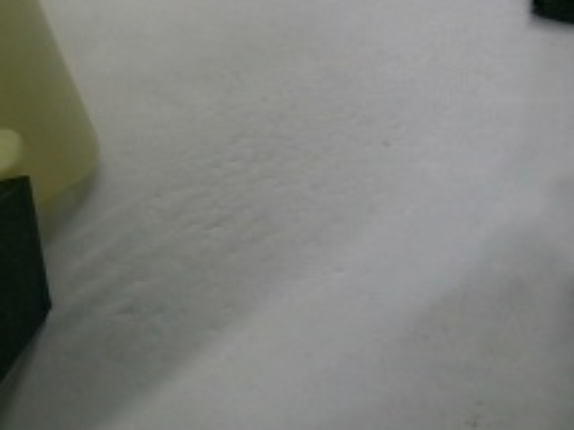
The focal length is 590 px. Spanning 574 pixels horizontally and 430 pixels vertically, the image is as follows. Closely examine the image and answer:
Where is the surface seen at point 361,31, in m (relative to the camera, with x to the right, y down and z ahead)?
(0.015, -0.037, 0.120)

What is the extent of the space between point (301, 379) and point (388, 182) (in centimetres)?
3.8

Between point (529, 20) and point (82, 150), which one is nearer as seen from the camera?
point (82, 150)

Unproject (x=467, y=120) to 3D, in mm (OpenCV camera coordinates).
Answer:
(34, -18, 111)

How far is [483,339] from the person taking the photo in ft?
0.307

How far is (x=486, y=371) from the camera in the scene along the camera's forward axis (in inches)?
3.60

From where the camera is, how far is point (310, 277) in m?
0.098

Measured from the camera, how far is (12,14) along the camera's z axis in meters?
0.069

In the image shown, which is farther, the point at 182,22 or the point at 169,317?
the point at 182,22

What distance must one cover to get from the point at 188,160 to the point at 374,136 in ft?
0.114

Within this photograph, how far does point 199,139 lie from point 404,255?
43 millimetres

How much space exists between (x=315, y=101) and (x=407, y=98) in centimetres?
1.8

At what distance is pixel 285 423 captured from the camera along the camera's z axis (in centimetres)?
8.8

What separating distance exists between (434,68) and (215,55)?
43mm

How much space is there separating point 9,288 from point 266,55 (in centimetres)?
6.6

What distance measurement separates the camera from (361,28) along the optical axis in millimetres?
120

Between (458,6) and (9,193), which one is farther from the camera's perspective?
(458,6)

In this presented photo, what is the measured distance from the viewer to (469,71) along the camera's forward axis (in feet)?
0.381

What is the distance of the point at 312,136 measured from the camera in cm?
10.9

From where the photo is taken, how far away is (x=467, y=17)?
4.79 inches

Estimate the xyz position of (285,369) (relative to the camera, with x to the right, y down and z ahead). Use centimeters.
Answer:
(0.0, 2.4, 9.1)
